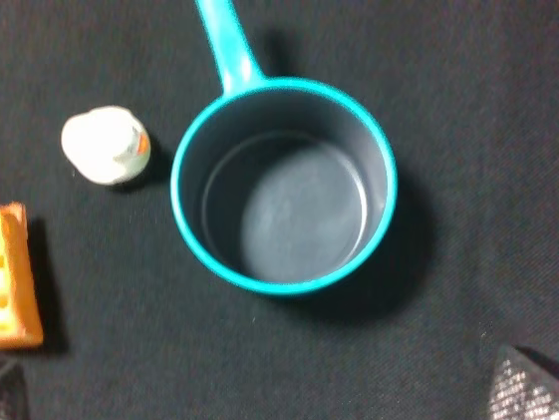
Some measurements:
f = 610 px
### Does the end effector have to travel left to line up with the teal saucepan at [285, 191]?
no

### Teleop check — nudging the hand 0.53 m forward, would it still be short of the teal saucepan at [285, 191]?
no

